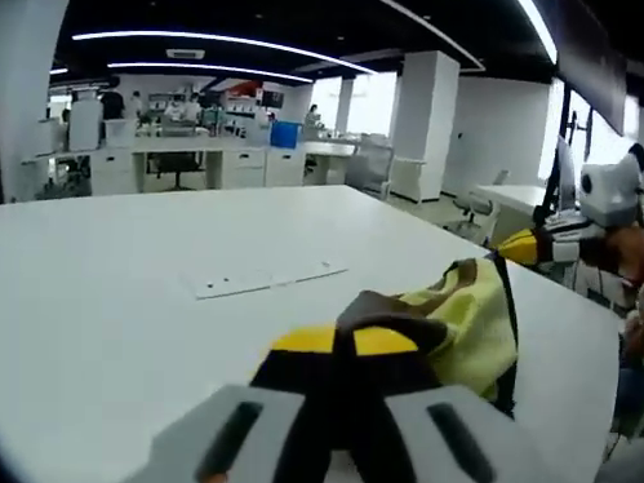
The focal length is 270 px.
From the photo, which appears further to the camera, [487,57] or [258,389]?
[487,57]

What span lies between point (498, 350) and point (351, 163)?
107.26 inches

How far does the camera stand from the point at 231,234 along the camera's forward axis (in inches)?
24.37

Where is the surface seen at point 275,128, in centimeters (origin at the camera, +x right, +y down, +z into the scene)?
(-48.7, -113.4, 256.9)

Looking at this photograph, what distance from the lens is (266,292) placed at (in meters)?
0.441

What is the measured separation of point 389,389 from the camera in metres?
0.073

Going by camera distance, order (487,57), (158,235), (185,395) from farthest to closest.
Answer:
(487,57)
(158,235)
(185,395)

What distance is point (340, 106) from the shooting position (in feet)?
18.558

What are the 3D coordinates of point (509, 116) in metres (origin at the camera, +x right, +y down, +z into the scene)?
(3.304, -2.117, 3.587)

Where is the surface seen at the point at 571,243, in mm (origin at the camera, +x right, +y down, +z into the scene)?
(260, 12, 196)

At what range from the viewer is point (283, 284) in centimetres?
46.8

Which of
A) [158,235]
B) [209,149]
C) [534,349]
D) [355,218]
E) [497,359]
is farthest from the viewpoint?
[209,149]

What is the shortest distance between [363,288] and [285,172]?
2.126 meters

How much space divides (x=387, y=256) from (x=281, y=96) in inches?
209.45

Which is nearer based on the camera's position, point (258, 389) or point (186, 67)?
point (258, 389)

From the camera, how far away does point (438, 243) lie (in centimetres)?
71.7

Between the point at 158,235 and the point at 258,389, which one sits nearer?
the point at 258,389

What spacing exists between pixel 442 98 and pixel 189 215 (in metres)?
4.476

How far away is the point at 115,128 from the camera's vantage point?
5.142ft

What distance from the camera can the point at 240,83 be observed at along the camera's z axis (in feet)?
17.758

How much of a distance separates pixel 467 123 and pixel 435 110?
1071 mm

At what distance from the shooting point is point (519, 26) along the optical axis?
6.238 feet

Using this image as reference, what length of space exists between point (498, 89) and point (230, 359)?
548.7cm
